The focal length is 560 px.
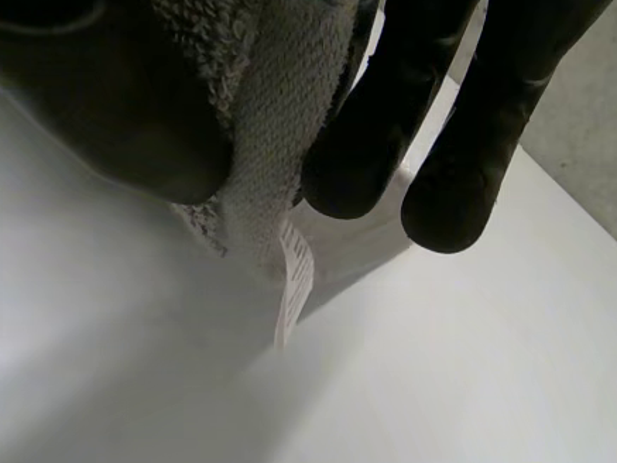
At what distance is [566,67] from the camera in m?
0.629

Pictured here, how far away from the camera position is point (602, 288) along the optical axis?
0.567 metres

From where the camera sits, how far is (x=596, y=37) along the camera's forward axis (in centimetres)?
60.9

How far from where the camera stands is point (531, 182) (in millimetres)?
637

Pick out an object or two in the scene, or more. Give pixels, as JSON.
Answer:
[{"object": "small label", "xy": [294, 281]}]

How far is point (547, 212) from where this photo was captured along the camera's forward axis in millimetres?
611

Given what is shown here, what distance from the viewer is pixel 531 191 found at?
62.5 centimetres

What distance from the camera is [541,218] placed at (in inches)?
23.43
